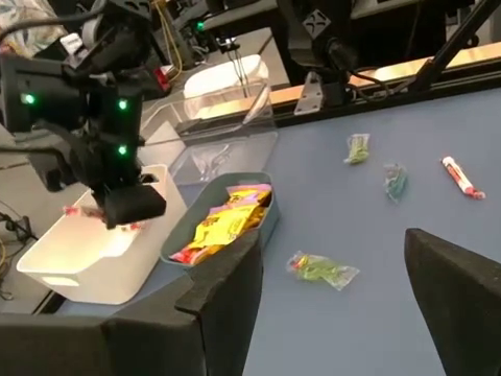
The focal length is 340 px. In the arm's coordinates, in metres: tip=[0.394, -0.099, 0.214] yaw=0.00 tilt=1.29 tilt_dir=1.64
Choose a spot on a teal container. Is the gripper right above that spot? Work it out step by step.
Teal container: pixel (212, 197)
Spot straight below the gripper: below the image
Gap right in the image ≈ -0.183 m
Gap up in the image ≈ 0.294 m
Image right, in the arm's axes = (cos(yaw), sin(yaw)) = (cos(0.00), sin(0.00)) = (1.000, 0.000)
Image up, in the arm's axes = (-sin(yaw), cos(yaw)) = (0.000, 1.000)
Move = gap right · image right + gap up · image up = -0.183 · (1.000, 0.000) + 0.294 · (0.000, 1.000) = (-0.183, 0.294) m
Goal = tip + move = (0.394, -0.099) + (-0.183, 0.294) = (0.211, 0.195) m
Distance to move = √((-0.183)² + 0.294²) = 0.346 m
Lined up (within 0.02 m)? 0.346 ≥ 0.02, so no
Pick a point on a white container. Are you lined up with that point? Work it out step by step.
White container: pixel (94, 280)
Spot straight below the gripper: below the image
Gap right in the image ≈ -0.310 m
Gap up in the image ≈ 0.180 m
Image right, in the arm's axes = (cos(yaw), sin(yaw)) = (cos(0.00), sin(0.00)) = (1.000, 0.000)
Image up, in the arm's axes = (-sin(yaw), cos(yaw)) = (0.000, 1.000)
Move = gap right · image right + gap up · image up = -0.310 · (1.000, 0.000) + 0.180 · (0.000, 1.000) = (-0.310, 0.180) m
Goal = tip + move = (0.394, -0.099) + (-0.310, 0.180) = (0.084, 0.081) m
Distance to move = √((-0.310)² + 0.180²) = 0.358 m
Lined up (within 0.02 m)? 0.358 ≥ 0.02, so no
